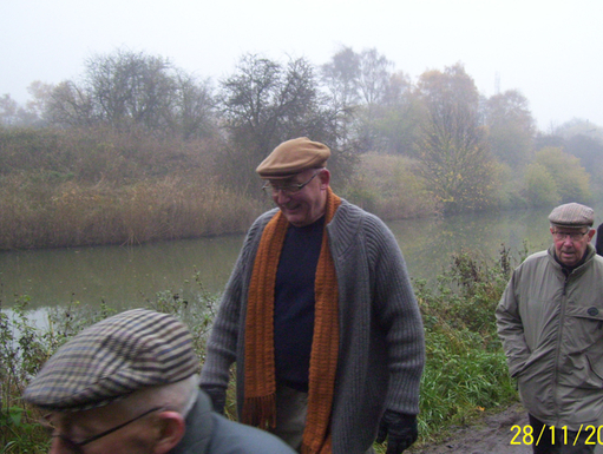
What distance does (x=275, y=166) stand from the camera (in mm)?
2217

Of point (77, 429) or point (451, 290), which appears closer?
point (77, 429)

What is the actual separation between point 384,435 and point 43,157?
29.6 meters

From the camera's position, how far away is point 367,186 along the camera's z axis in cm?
2812

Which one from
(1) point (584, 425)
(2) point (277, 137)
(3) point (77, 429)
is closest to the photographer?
(3) point (77, 429)

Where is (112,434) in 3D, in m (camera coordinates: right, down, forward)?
(-0.38, 0.42, 1.11)

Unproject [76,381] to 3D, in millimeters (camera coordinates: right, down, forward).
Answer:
(-432, 296, 1057)

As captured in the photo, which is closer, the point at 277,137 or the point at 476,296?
the point at 476,296

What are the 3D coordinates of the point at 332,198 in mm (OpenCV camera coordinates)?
(136, -125, 2413)

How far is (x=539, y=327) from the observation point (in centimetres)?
300

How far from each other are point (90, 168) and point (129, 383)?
2892 cm

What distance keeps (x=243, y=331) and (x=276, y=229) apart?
1.52ft

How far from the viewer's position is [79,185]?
2558 centimetres

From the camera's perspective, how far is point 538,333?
118 inches

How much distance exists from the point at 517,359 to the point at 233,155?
22794 mm

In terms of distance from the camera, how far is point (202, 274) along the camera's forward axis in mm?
13994

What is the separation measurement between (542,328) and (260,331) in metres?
1.66

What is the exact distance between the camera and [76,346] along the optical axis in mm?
1106

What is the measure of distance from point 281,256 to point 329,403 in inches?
25.2

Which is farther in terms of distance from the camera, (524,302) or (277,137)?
(277,137)

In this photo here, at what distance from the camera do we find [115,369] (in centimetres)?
107

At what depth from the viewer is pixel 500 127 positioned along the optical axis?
4801 cm

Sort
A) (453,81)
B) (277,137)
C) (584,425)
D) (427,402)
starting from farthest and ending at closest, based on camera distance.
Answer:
(453,81) > (277,137) > (427,402) > (584,425)
